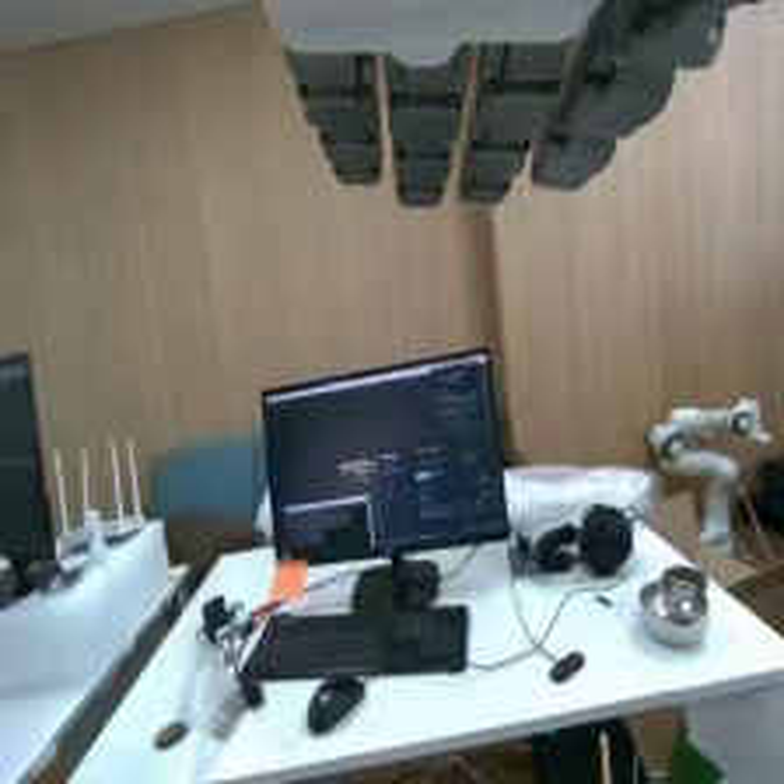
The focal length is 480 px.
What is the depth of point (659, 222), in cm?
266.1
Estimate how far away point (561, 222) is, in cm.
256.3
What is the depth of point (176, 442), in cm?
279.1
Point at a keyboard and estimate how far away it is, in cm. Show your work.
Pixel: (428, 642)
Endpoints: (252, 651), (465, 638)
Apparent size = sqrt((465 - 252)^2 + (651 - 638)^2) = 213 px
Actual size: about 43.5 cm
Distance from the camera = focal length * actual size / apparent size = 480 * 43.5 / 213 = 98.0 cm
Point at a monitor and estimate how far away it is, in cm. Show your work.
Pixel: (397, 460)
Endpoints: (270, 477), (499, 446)
Apparent size = sqrt((499 - 270)^2 + (477 - 446)^2) = 231 px
Actual size: about 53.0 cm
Distance from the camera = focal length * actual size / apparent size = 480 * 53.0 / 231 = 110.1 cm
